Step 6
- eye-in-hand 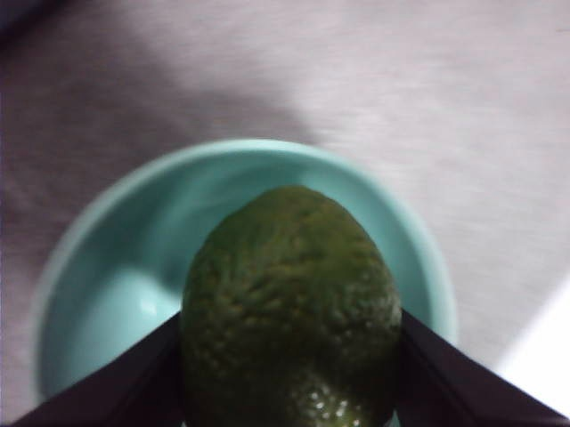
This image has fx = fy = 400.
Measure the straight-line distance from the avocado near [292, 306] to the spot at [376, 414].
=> About 29 millimeters
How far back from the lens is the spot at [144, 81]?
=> About 158 millimeters
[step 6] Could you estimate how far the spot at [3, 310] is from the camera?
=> About 150 millimeters
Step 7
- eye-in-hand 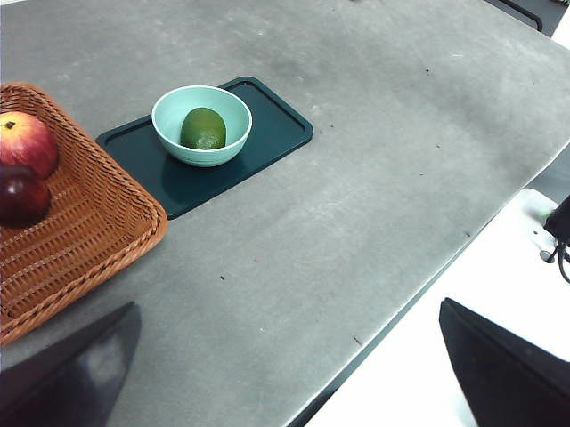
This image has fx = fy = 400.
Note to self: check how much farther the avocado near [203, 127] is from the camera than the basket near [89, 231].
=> About 68 millimeters
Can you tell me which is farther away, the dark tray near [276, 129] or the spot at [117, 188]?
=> The dark tray near [276, 129]
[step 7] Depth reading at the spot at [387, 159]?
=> About 590 millimeters
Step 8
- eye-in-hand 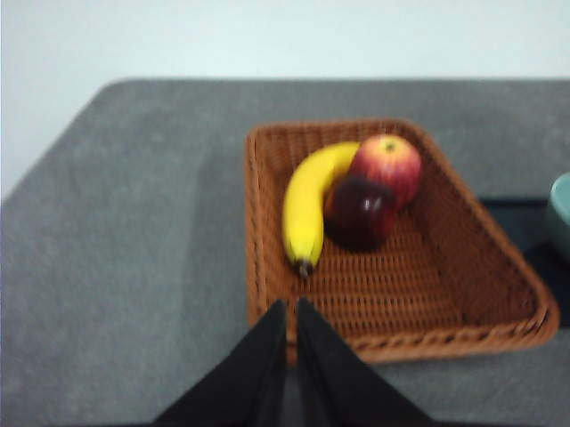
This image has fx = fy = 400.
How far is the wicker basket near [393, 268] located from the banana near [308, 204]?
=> About 93 millimeters
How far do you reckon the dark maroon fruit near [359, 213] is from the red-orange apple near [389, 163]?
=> About 65 millimeters
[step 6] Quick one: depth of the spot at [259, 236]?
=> About 85 millimeters
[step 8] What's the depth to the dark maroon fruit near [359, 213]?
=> About 334 millimeters
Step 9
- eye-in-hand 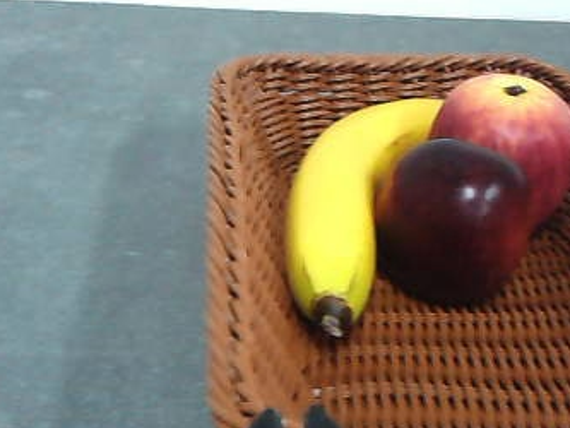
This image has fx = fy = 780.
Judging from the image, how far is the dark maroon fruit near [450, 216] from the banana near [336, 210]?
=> About 46 millimeters
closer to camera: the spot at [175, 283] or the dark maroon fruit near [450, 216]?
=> The dark maroon fruit near [450, 216]
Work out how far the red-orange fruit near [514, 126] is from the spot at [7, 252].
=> About 237 millimeters
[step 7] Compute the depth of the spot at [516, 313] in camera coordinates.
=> About 469 millimeters
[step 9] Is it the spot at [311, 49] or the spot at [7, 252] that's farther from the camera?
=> The spot at [311, 49]
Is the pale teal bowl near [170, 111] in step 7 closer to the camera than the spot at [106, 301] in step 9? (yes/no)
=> No
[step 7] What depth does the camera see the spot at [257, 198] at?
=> About 516 millimeters
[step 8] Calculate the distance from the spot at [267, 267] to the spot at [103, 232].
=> About 199 millimeters
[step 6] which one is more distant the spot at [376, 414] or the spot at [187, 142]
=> The spot at [187, 142]
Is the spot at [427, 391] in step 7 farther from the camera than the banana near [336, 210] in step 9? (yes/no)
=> Yes
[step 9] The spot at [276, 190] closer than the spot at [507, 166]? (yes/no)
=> No
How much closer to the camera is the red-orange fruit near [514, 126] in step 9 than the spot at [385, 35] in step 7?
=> 452 millimeters
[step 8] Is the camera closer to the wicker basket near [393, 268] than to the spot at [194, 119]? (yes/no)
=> Yes
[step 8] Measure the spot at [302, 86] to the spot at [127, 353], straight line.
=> About 532 millimeters
